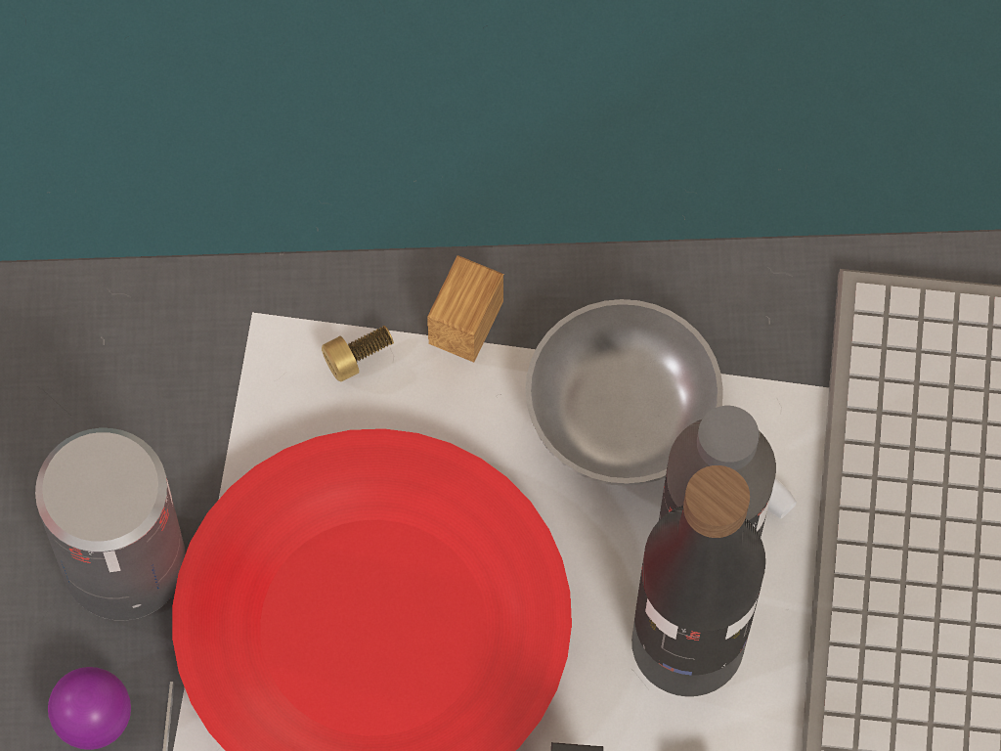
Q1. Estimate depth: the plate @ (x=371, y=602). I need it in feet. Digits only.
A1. 5.7

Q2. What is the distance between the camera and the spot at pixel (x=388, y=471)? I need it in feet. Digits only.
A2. 5.8

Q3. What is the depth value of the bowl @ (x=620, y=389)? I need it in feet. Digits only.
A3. 5.8

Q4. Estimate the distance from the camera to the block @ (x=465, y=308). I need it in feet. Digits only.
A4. 5.8

